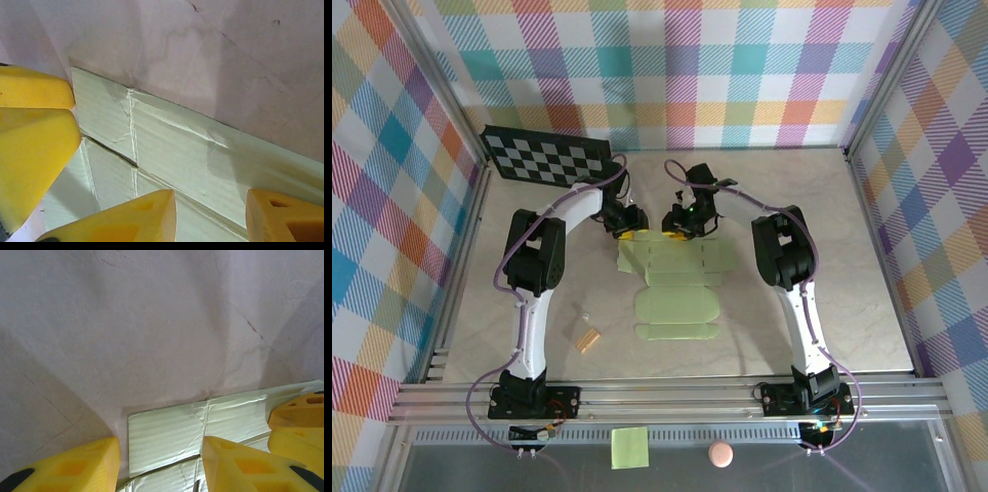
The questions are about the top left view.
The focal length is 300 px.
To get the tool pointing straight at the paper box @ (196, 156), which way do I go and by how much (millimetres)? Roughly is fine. Translate 6 mm left and 7 mm up.
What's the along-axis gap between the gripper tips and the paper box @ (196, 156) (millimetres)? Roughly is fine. I'd say 15 mm.
